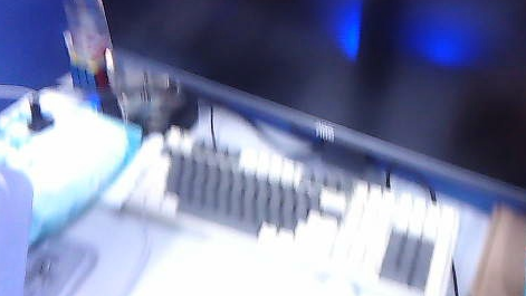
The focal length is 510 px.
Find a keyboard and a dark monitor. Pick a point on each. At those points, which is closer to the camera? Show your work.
Keyboard: at (345, 225), depth ~ 67.5 cm
Dark monitor: at (479, 29), depth ~ 45.3 cm
Compare the depths: 45.3 < 67.5
Answer: dark monitor
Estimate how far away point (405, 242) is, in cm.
66.1
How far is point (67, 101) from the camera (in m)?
0.79
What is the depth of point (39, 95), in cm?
79.9
